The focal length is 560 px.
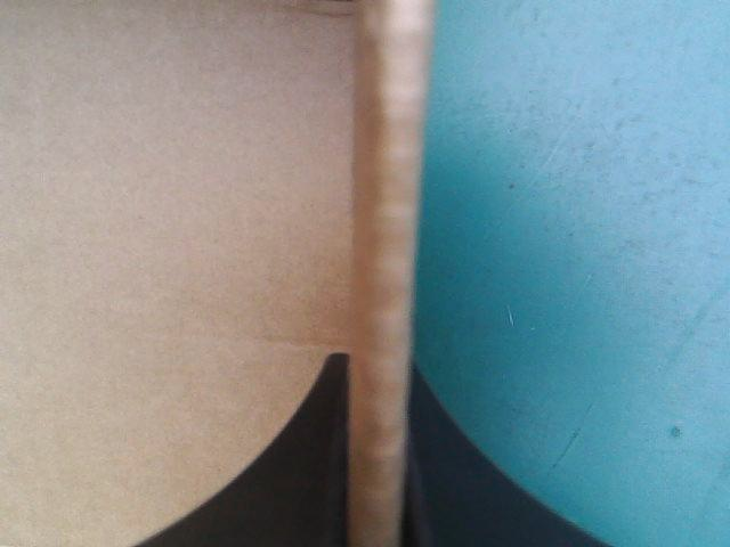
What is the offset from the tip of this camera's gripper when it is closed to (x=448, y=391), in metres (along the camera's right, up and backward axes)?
(0.037, -0.032, -0.130)

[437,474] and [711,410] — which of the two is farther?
[711,410]

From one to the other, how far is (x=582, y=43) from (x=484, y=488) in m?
0.20

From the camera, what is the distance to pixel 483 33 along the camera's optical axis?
0.24 metres

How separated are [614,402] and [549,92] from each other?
0.424 ft

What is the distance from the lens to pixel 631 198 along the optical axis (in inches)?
8.86

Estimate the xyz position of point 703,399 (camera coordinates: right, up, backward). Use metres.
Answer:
(0.131, -0.059, -0.220)

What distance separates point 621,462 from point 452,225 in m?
0.12

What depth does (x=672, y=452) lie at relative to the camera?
0.735 feet

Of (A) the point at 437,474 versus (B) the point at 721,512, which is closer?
(A) the point at 437,474

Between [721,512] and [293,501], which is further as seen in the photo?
[721,512]

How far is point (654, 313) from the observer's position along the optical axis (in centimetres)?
22.4

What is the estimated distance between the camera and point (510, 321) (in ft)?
0.80

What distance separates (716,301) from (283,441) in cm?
19.8

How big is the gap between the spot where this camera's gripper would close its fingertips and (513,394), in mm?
140

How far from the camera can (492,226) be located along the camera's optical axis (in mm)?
243

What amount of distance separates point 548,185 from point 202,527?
20.5cm

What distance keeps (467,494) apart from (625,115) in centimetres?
19.6

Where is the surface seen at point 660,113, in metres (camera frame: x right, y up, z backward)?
(0.115, 0.052, -0.220)

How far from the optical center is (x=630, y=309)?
0.23m

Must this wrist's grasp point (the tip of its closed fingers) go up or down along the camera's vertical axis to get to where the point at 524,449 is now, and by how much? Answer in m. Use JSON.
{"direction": "down", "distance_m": 0.055}

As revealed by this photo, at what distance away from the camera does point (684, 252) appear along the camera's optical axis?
0.22 metres

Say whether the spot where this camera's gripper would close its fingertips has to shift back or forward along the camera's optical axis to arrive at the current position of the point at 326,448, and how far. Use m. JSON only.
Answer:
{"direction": "back", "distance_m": 0.040}

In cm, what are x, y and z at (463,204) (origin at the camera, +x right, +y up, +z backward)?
(4.4, 1.9, -24.7)

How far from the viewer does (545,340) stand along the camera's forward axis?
0.781ft
